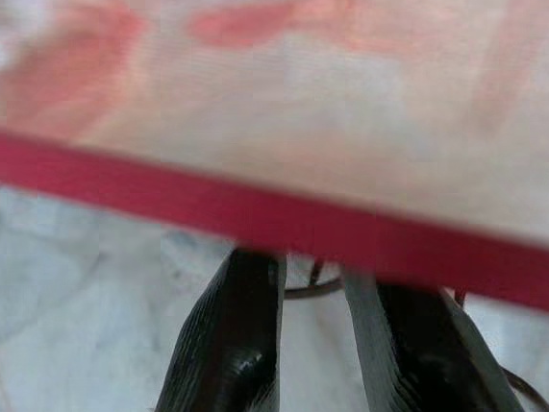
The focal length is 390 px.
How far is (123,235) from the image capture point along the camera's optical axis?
0.94 metres

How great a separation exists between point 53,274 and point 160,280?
24.9 centimetres

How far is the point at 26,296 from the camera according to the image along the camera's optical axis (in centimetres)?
87.4

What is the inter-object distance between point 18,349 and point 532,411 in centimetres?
100.0

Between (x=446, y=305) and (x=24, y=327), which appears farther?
(x=24, y=327)

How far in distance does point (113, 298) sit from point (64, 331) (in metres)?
0.12

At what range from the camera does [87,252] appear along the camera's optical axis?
924 millimetres

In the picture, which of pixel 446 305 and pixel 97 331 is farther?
pixel 97 331

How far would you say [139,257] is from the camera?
0.91 meters

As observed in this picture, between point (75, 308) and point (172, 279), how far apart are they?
214 millimetres

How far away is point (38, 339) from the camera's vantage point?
828 mm

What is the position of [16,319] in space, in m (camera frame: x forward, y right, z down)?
(0.851, -0.555, 0.245)

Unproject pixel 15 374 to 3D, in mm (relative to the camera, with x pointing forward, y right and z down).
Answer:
(799, -522, 340)

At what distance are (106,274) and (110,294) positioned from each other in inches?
2.04

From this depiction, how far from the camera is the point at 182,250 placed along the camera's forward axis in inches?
35.97

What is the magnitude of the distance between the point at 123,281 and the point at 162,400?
0.89 meters

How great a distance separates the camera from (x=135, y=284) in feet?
2.87

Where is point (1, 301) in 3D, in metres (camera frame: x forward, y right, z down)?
(0.872, -0.601, 0.210)

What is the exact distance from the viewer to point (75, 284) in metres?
0.88

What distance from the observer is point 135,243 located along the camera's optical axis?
93.1 cm

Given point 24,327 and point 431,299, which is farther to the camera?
point 24,327
